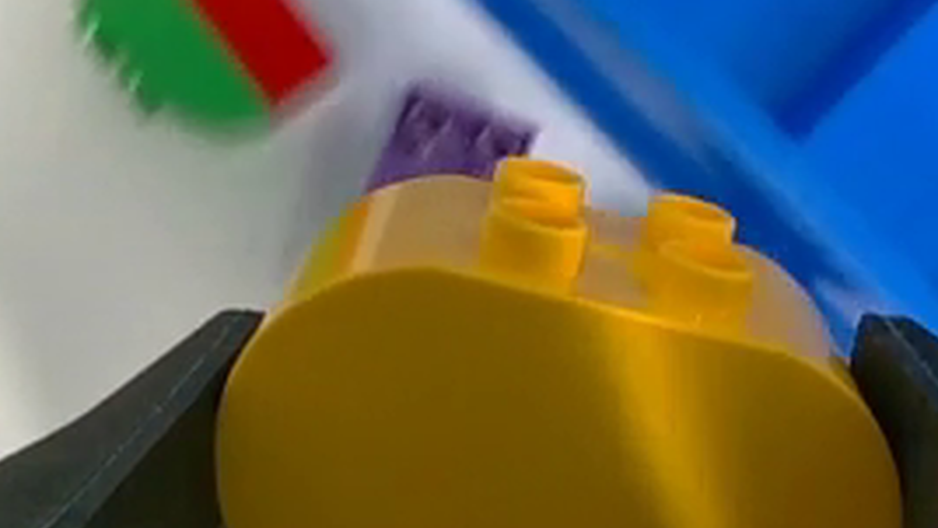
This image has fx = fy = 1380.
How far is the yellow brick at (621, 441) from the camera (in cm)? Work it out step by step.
Actual span ≈ 5.9 cm
Edges: (243, 357), (902, 504)
Span in the image = √((902 − 243)² + (504 − 357)²) = 675 px
Depth = focal length × actual span / span in the image = 1380 × 5.9 / 675 = 12.1 cm
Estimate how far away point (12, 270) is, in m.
0.324
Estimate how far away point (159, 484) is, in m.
0.104
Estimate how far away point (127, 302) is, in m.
0.327
